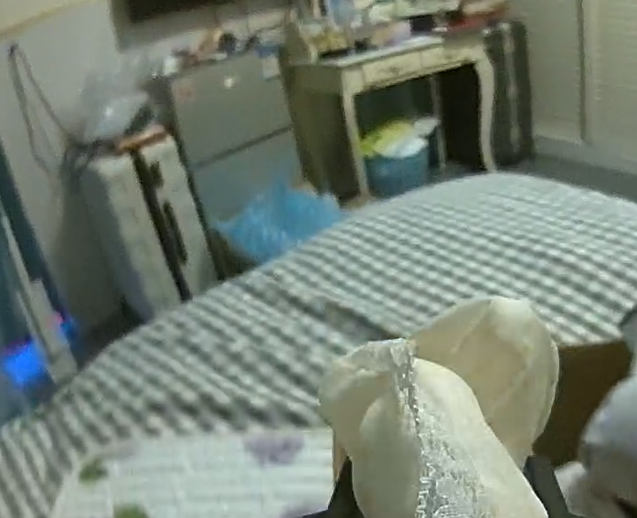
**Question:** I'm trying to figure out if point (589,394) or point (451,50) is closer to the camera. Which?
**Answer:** point (589,394)

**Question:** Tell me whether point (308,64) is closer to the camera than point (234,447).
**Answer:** no

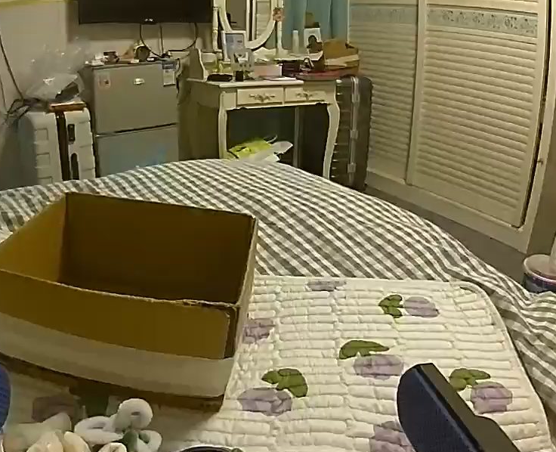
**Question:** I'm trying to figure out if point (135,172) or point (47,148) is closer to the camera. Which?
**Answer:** point (135,172)

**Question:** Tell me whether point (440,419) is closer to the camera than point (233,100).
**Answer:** yes

